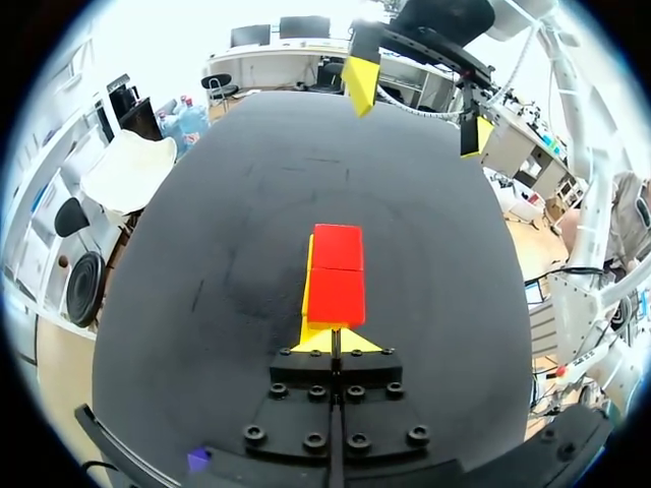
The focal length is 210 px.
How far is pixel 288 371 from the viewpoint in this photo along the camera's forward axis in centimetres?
6.6

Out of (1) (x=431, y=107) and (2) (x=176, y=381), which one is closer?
(2) (x=176, y=381)

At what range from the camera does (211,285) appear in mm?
221

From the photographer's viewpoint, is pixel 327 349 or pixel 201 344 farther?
pixel 201 344

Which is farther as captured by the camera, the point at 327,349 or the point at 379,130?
the point at 379,130

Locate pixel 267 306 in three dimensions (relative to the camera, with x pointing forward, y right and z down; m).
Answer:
(0.220, -0.075, 0.063)

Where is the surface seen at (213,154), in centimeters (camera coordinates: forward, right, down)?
(34.3, -24.2, -18.7)

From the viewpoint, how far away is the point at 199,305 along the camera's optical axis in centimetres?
20.7

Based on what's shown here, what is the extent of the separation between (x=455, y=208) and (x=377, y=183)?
147mm

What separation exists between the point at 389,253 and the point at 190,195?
32.1 cm

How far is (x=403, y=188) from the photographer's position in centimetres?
33.9

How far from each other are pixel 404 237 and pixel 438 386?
20.2 cm

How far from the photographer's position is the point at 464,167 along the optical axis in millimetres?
413

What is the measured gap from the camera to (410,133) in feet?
1.474

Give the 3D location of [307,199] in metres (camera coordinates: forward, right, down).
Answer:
(0.301, -0.040, -0.070)

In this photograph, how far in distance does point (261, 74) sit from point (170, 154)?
7.897 feet

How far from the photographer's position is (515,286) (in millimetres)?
266

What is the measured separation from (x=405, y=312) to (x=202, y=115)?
6.800ft

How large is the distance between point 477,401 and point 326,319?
251mm

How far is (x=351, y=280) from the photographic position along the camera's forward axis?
12.0 centimetres

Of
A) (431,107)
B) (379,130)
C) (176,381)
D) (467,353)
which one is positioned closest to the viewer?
(176,381)

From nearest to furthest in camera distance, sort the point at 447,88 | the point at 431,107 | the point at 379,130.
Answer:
the point at 379,130
the point at 447,88
the point at 431,107

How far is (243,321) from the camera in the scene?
20.7 centimetres
